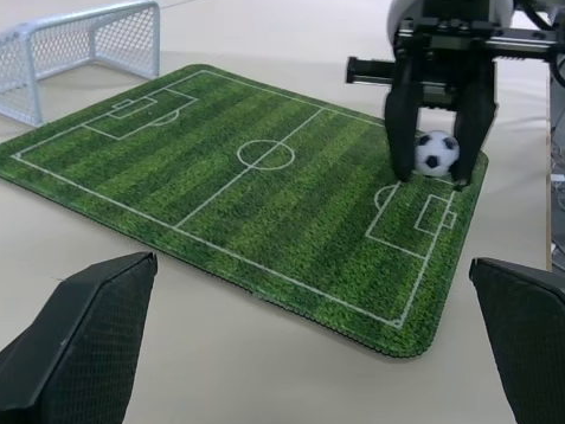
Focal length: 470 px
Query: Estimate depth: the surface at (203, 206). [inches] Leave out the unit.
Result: 8.7
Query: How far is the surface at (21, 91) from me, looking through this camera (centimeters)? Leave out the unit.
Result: 30.2
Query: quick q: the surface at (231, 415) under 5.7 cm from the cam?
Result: no
